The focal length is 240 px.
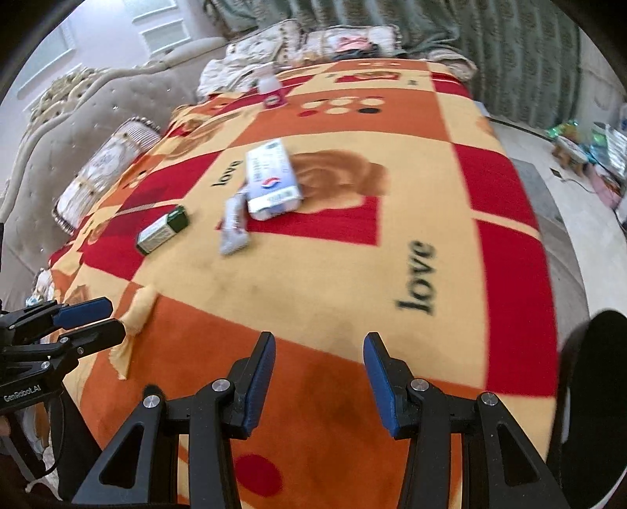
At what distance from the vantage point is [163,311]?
0.611ft

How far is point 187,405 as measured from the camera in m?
0.069

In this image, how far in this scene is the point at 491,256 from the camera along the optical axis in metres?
0.143

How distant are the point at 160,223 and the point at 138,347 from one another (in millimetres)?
139

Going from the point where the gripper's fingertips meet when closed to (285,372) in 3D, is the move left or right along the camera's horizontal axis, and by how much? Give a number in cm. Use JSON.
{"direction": "left", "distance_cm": 1.9}

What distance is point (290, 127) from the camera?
1.039 ft

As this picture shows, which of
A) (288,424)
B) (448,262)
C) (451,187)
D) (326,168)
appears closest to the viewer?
(288,424)

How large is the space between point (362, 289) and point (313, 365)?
0.187ft

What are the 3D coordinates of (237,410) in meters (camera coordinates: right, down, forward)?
(-0.026, 0.044, 0.069)

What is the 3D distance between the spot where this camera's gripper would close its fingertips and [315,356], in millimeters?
15

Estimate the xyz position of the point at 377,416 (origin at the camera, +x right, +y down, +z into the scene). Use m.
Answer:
(0.034, 0.075, 0.113)

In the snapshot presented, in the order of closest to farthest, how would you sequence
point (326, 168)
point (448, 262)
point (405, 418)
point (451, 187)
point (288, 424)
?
1. point (405, 418)
2. point (288, 424)
3. point (448, 262)
4. point (451, 187)
5. point (326, 168)

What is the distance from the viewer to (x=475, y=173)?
19.0 cm

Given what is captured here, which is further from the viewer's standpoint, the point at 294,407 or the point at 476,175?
the point at 476,175

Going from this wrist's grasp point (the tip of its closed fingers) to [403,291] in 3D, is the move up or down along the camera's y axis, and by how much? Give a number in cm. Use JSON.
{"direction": "up", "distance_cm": 2.8}

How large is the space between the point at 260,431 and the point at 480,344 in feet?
0.466

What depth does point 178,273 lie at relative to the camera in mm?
206

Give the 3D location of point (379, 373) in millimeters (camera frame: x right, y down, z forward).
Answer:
(26, 38, 89)

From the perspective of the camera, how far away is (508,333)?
4.49 inches

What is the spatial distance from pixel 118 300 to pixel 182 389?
16.0cm

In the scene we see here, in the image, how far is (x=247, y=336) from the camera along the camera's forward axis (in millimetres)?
156

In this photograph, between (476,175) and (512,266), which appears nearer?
(512,266)

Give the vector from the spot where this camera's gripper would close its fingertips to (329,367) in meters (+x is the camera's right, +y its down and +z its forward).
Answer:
(0.007, 0.015, 0.006)

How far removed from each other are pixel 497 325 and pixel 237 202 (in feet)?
0.772

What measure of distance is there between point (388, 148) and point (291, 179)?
121 mm

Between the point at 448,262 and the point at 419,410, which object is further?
the point at 448,262

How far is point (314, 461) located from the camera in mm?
106
